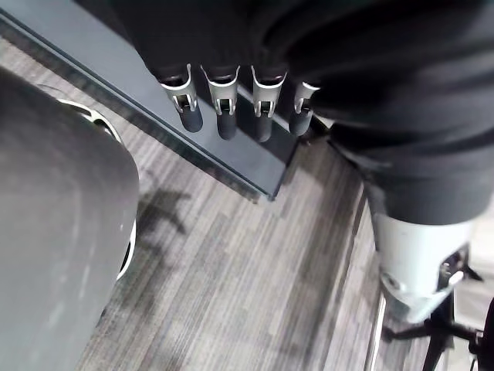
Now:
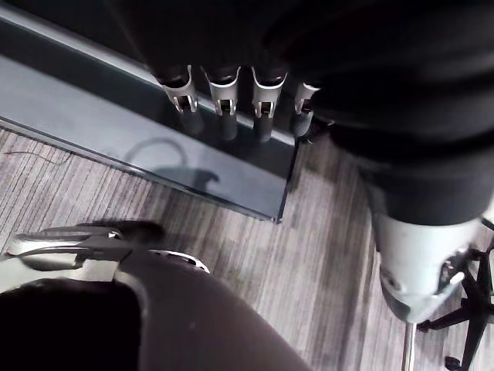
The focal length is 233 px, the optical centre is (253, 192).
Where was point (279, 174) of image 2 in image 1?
[279, 157]
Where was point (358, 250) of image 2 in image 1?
[337, 252]
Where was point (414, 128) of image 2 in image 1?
on the gripper
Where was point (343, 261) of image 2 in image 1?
[322, 259]
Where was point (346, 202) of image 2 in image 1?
[332, 206]
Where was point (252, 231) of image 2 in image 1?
[245, 211]
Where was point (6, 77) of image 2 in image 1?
[64, 13]
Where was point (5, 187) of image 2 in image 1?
hidden
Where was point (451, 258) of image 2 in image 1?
on the gripper
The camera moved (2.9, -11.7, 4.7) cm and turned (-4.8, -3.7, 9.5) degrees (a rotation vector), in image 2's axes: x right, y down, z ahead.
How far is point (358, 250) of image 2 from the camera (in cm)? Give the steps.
In image 1: (337, 252)
Lens distortion: small
Corrected for the turn = (337, 252) rotated by (4.8, 3.7, -9.5) degrees = (360, 217)
Parallax in y = 217 − 250 = -33 px
Pixels from centre = 217 − 192 = 25 px
Depth = (focal length × move down − pixels from centre × move ahead) / parallax = (233 × (-11.7) − 25 × 4.7) / (-33) = (-2726.1 − 117.5) / (-33) = -2843.6 / (-33) = 86.2 cm
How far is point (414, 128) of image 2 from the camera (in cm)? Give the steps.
In image 1: it moves with the camera, so can't triangulate
Depth by eye ≈ 6.0 cm
